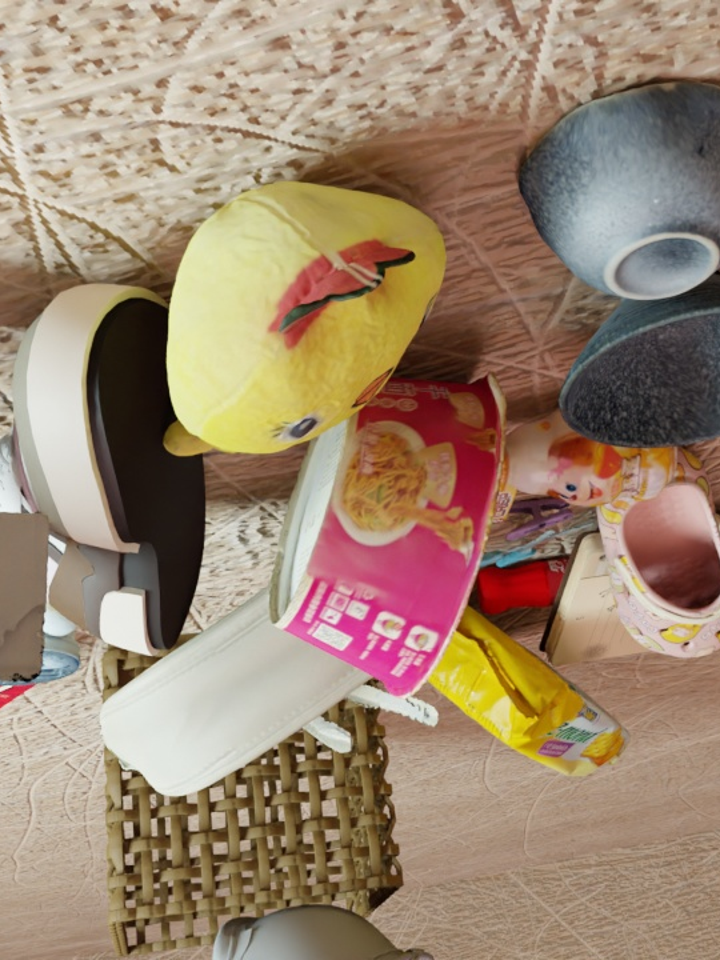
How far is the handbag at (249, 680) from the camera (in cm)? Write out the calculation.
Opposite edges: (149, 784), (432, 705)
True size ≈ 19.1 cm
Size in the image = √((432 − 149)² + (784 − 705)²) = 294 px
Focal length ≈ 1220 px
Distance from the camera = focal length × true size / size in the image = 1220 × 19.1 / 294 = 79.3 cm
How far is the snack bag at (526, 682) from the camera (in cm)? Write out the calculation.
Opposite edges: (452, 634), (614, 759)
True size ≈ 16.6 cm
Size in the image = √((614 − 452)² + (759 − 634)²) = 205 px
Distance from the camera = focal length × true size / size in the image = 1220 × 16.6 / 205 = 98.8 cm
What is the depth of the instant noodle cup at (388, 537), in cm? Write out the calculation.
Opposite edges: (490, 376), (404, 696)
True size ≈ 17.5 cm
Size in the image = √((490 − 404)² + (696 − 376)²) = 331 px
Distance from the camera = focal length × true size / size in the image = 1220 × 17.5 / 331 = 64.5 cm
